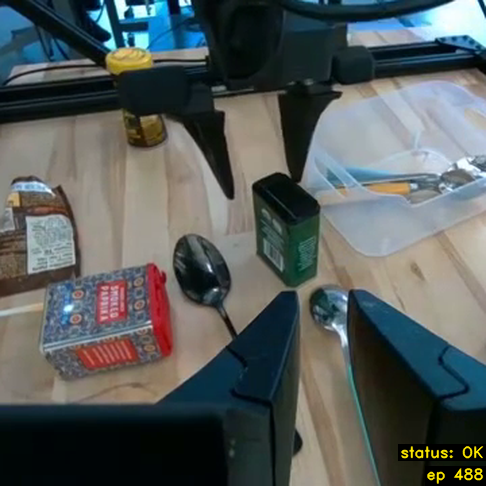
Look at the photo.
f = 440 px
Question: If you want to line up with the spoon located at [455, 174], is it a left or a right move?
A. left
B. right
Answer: B. right

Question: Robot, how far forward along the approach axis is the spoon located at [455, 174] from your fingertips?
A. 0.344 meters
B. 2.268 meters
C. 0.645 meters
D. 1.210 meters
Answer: A. 0.344 meters

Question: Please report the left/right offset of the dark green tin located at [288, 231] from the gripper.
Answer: 0.012 meters to the left

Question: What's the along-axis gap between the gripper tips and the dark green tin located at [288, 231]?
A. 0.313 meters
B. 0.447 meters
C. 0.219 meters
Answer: C. 0.219 meters

